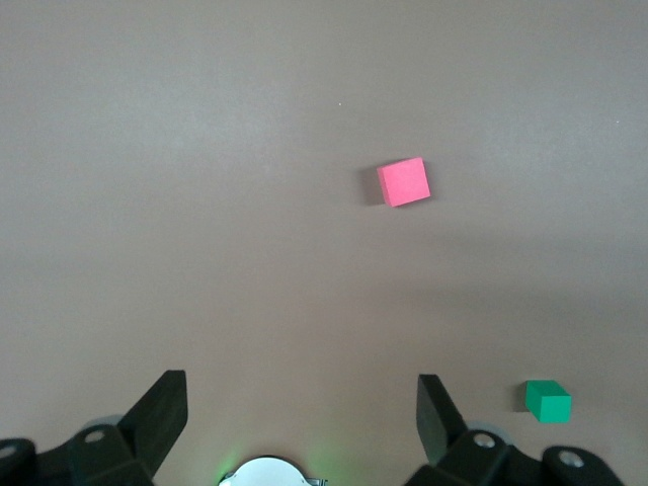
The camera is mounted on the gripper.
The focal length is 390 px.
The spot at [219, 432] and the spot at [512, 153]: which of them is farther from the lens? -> spot at [219, 432]
